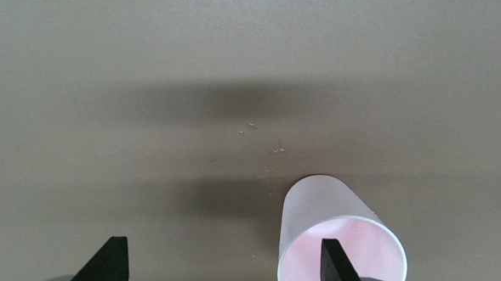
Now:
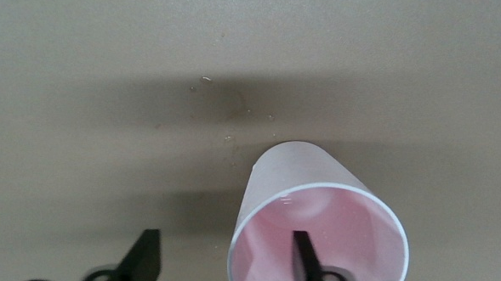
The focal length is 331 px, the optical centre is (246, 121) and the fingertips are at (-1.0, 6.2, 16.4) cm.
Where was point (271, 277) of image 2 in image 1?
[302, 279]
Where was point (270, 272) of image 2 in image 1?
[301, 276]
